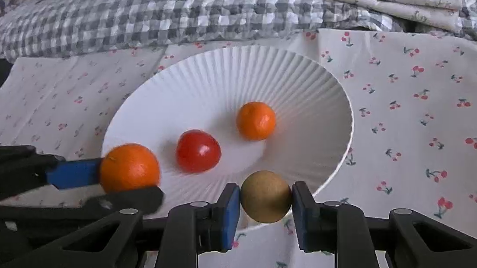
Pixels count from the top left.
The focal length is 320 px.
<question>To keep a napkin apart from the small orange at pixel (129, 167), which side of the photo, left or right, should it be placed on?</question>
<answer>right</answer>
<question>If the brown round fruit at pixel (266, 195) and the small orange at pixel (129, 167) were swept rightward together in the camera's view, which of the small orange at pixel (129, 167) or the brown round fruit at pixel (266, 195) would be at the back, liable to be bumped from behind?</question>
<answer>the small orange</answer>
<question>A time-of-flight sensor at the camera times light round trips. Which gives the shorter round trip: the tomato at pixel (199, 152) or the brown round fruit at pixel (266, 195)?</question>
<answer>the brown round fruit</answer>
